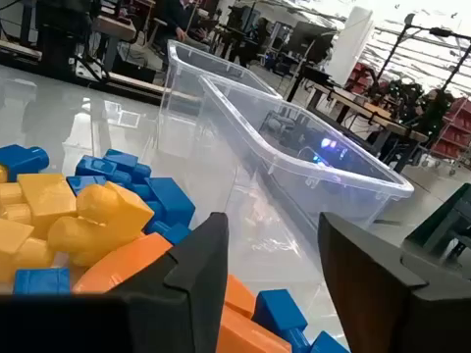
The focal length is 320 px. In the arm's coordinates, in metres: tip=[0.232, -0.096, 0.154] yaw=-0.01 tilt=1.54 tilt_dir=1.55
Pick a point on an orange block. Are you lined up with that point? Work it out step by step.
Orange block: at (125, 265)
Spot straight below the gripper: below the picture
Gap right in the picture ≈ -0.053 m
Gap up in the picture ≈ 0.099 m
Picture right, in the arm's axes = (cos(yaw), sin(yaw)) = (cos(-0.01), sin(-0.01)) = (1.000, -0.010)
Picture up, in the arm's axes = (-sin(yaw), cos(yaw)) = (0.010, 1.000)
Move = gap right · picture right + gap up · picture up = -0.053 · (1.000, -0.010) + 0.099 · (0.010, 1.000) = (-0.052, 0.100) m
New position = tip + move = (0.232, -0.096) + (-0.052, 0.100) = (0.180, 0.004) m
Length of the move = √((-0.052)² + 0.100²) = 0.113 m
Lined up (within 0.02 m)? 0.113 ≥ 0.02, so no
